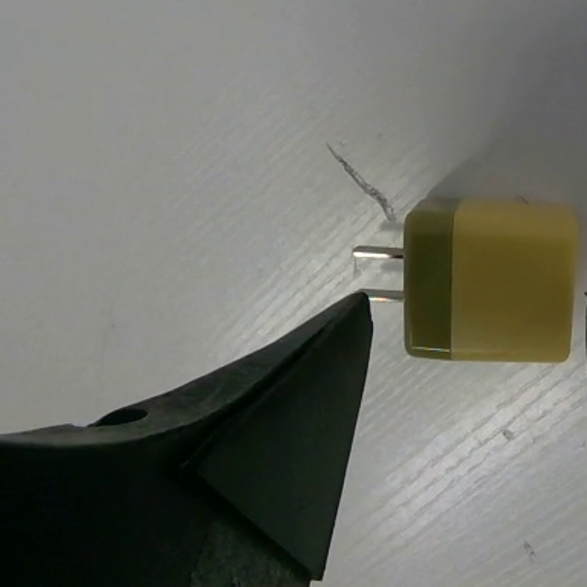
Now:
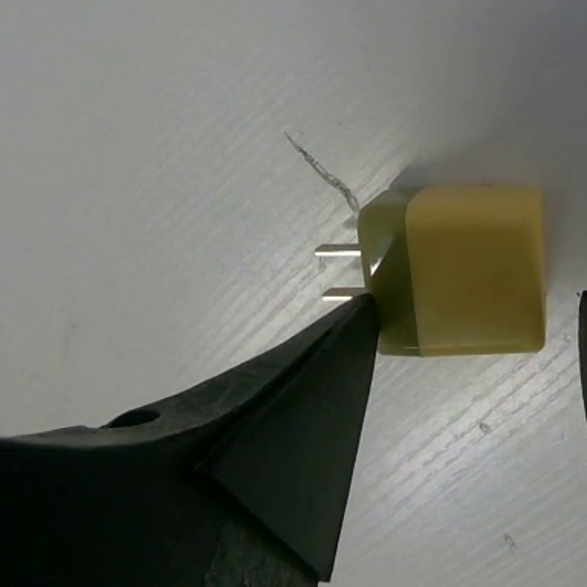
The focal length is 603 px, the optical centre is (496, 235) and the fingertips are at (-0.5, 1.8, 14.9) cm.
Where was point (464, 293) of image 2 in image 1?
[498, 299]
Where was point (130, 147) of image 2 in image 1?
[178, 155]
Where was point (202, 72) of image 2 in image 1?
[250, 85]
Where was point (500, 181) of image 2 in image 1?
[531, 195]
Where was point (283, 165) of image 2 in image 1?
[323, 175]
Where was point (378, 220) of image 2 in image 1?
[423, 229]
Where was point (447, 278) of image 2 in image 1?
[483, 285]
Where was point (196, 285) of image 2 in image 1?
[233, 288]
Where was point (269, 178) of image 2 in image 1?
[310, 187]
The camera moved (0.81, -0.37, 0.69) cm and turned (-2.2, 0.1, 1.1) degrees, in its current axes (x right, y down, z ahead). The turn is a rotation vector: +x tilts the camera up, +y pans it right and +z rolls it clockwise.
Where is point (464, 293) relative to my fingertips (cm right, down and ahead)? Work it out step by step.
In image 1: (498, 299)
Lens distortion: small
With the camera's turn undone = (498, 299) rotated by (2.2, -0.1, -1.1) degrees = (498, 276)
Parallax in x = 498 - 464 = 34 px
Pixels from centre = 498 - 496 = 2 px
Depth = (focal length * move right - pixels from centre * move ahead) / parallax = (603 * 0.81 - 2 * 0.69) / 34 = (488.43 - 1.38) / 34 = 487.05 / 34 = 14.3 cm
Right of the camera = (x - centre x) * depth / focal length = (464 - 496) * 14.3 / 603 = -0.8 cm
Down from the camera = (y - centre y) * depth / focal length = (293 - 235) * 14.3 / 603 = 1.4 cm
From the fingertips = (right, down, depth) - fingertips = (-0.8, 1.4, 14.3) - (-0.5, 1.8, 14.9) = (-0.3, -0.4, -0.6) cm
Is that point where the fingertips would close? yes
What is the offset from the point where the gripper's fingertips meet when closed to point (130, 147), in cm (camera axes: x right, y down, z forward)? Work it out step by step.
In image 1: (178, 155)
Lens distortion: small
With the camera's turn undone = (178, 155) rotated by (2.2, -0.1, -1.1) degrees = (173, 137)
Parallax in x = 173 - 130 = 43 px
Pixels from centre = 173 - 496 = -323 px
Depth = (focal length * move right - pixels from centre * move ahead) / parallax = (603 * 0.81 - (-323) * 0.69) / 43 = (488.43 - (-222.87)) / 43 = 711.3 / 43 = 16.5 cm
Right of the camera = (x - centre x) * depth / focal length = (130 - 496) * 16.5 / 603 = -10.0 cm
Down from the camera = (y - centre y) * depth / focal length = (147 - 235) * 16.5 / 603 = -2.4 cm
From the fingertips = (right, down, depth) - fingertips = (-10.0, -2.4, 16.5) - (-0.5, 1.8, 14.9) = (-9.5, -4.2, 1.6) cm
Is that point where the fingertips would close? no
